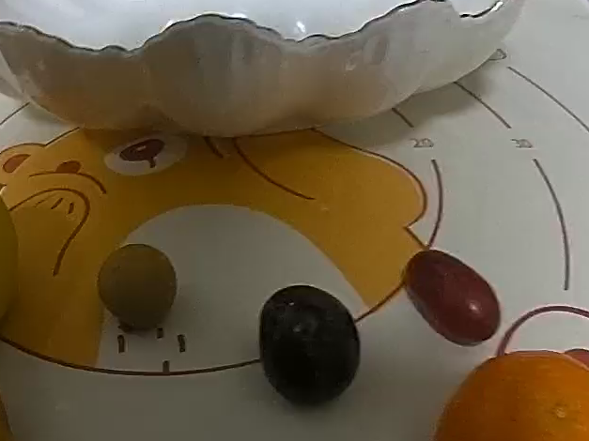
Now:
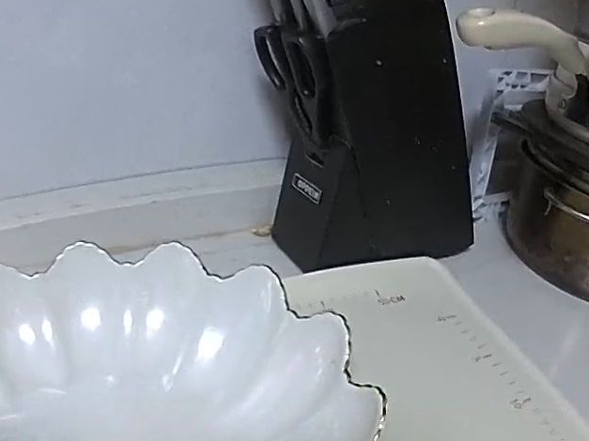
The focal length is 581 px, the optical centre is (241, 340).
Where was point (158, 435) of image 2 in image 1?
[296, 18]
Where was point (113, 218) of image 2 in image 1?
out of view
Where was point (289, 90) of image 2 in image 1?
out of view
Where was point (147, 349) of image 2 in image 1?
out of view
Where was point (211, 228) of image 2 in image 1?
out of view
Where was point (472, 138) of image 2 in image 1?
out of view
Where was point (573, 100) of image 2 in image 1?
out of view
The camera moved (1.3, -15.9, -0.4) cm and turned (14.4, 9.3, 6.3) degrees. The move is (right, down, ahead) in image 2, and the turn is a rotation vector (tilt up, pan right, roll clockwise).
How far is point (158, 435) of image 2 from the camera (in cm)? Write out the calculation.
Match in image 1: (296, 18)
Lens distortion: too large to triangulate
Depth by eye ≈ 33.1 cm
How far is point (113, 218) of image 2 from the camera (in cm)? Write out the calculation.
Match in image 1: out of view, so can't triangulate
Depth by eye ≈ 48.4 cm
